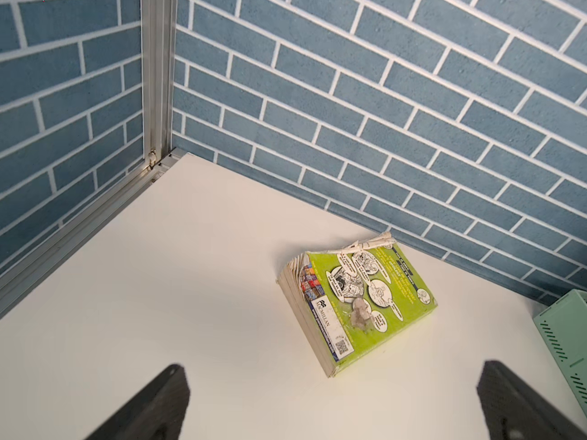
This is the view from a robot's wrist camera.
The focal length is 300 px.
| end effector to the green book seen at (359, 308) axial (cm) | 20.6 |
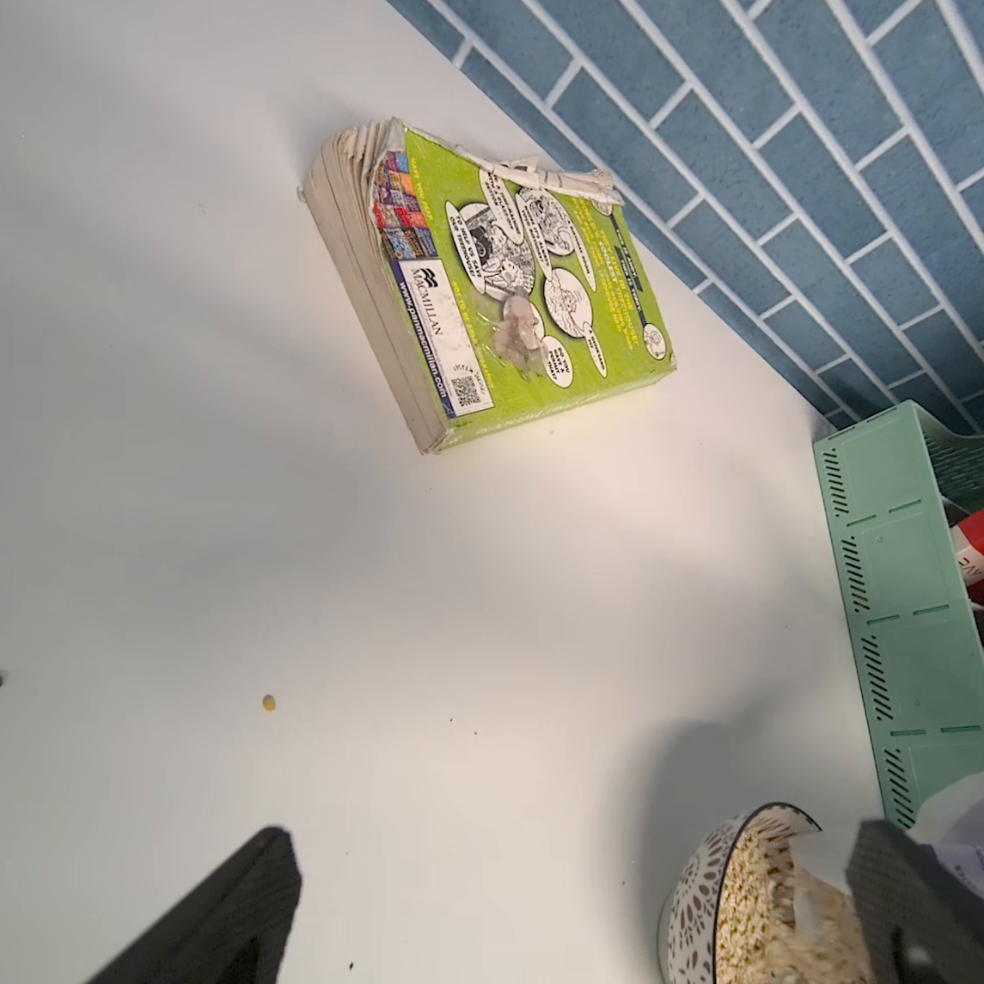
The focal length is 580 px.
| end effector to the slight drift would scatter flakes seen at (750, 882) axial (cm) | 9.3 |
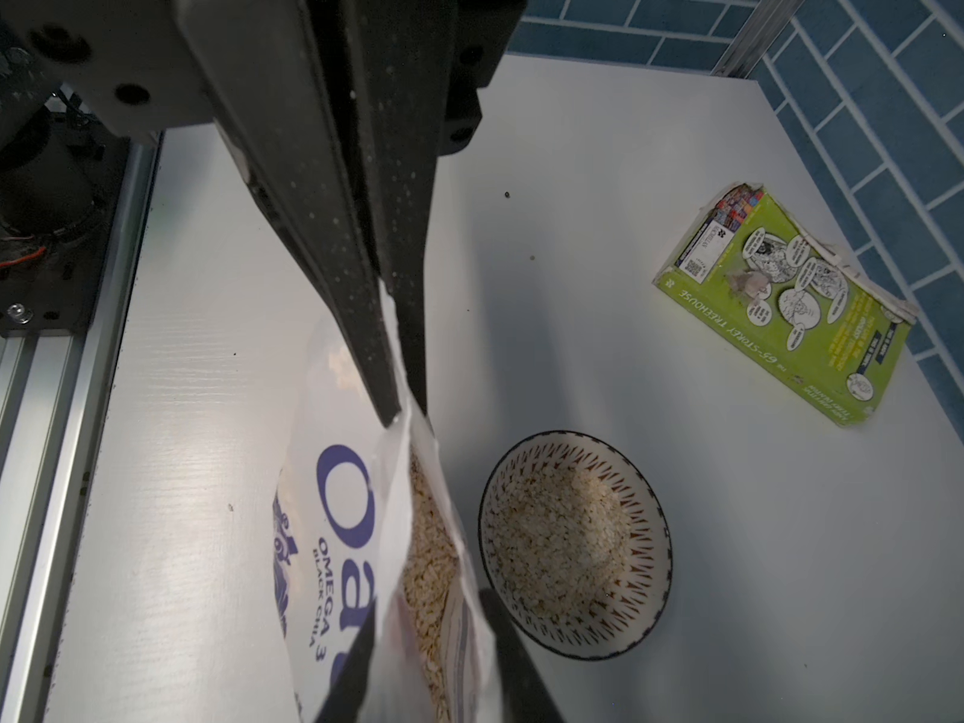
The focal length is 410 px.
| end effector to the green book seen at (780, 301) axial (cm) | 27.9 |
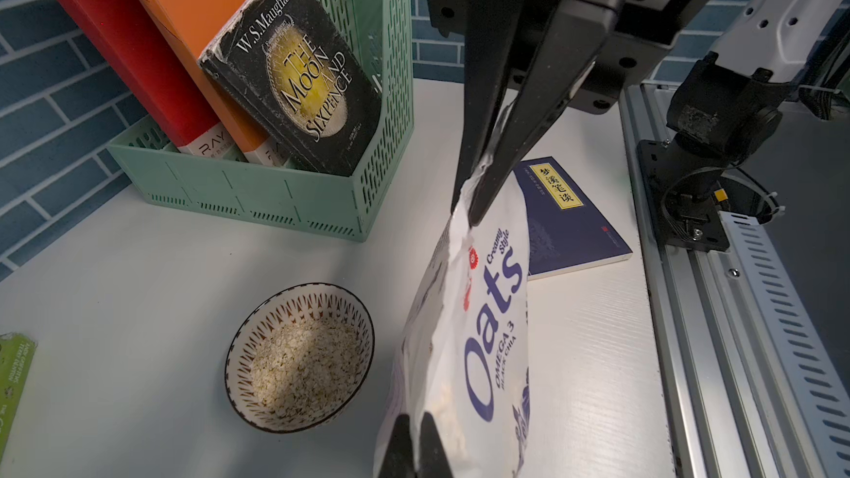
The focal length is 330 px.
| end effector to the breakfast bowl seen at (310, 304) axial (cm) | 17.0 |
